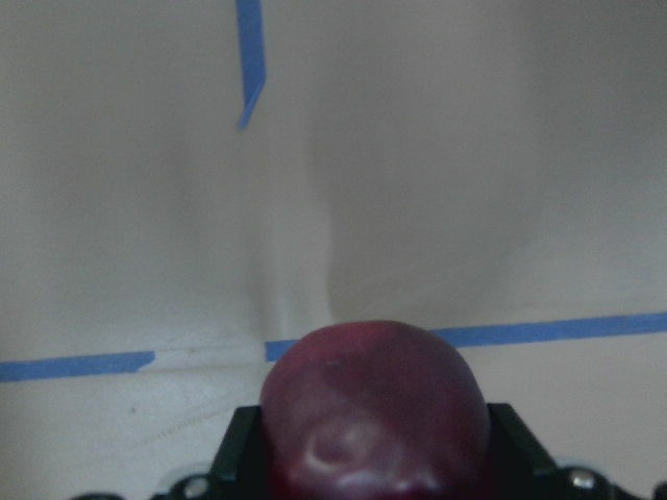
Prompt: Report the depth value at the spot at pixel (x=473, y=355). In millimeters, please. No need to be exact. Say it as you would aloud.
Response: Two hundred twenty-five millimetres

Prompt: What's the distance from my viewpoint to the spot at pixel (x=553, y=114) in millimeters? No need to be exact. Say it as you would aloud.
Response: Two hundred two millimetres

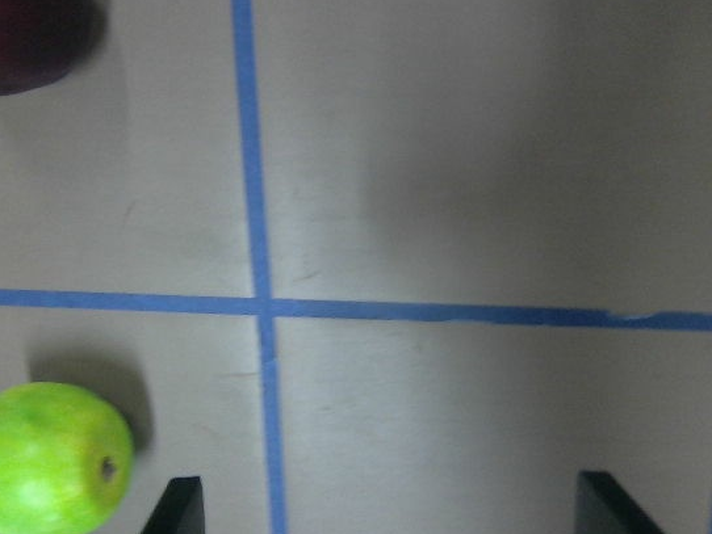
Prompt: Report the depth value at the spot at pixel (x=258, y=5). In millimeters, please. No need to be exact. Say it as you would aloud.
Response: Two hundred eighty-six millimetres

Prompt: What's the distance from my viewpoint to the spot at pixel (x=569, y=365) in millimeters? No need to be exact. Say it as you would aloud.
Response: Three hundred fifteen millimetres

